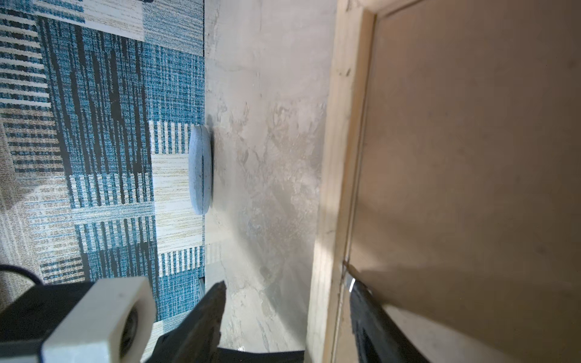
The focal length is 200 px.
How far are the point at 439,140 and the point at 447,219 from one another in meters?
0.026

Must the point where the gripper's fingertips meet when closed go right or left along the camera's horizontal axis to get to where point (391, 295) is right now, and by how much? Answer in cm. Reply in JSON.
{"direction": "right", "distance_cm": 4.7}

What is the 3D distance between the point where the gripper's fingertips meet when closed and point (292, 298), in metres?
0.086

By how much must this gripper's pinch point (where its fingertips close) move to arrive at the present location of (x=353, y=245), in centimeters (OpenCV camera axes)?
(3.5, -1.8, 1.2)

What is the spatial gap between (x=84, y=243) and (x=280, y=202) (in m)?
0.532

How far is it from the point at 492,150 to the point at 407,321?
0.069 m

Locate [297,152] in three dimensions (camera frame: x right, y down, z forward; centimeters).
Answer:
(0.8, -1.9, 15.1)

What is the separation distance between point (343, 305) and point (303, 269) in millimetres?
44

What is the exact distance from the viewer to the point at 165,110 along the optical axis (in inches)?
17.90

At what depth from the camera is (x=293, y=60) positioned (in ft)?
0.489

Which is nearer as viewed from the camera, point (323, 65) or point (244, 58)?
point (323, 65)

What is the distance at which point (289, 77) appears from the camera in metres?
0.154

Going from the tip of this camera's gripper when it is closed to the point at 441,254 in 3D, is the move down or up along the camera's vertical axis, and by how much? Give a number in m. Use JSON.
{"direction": "up", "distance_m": 0.025}

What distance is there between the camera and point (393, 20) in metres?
0.079

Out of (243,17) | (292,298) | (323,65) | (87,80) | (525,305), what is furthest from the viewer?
(87,80)

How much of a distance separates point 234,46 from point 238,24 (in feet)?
0.076

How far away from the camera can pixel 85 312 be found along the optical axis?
7.8cm

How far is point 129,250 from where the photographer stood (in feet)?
1.646

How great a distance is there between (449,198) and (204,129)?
1.202 feet

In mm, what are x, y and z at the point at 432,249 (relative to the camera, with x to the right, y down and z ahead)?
(54, 25, 76)

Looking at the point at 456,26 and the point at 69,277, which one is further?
the point at 69,277

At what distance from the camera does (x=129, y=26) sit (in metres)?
0.388

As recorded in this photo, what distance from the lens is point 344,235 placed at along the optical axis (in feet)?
0.355

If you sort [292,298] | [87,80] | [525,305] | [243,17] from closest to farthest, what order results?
[525,305] → [292,298] → [243,17] → [87,80]

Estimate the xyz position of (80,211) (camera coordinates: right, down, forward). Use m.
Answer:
(-0.437, 0.064, 0.430)

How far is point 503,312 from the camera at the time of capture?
6.2 centimetres

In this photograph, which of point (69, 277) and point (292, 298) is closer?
point (292, 298)
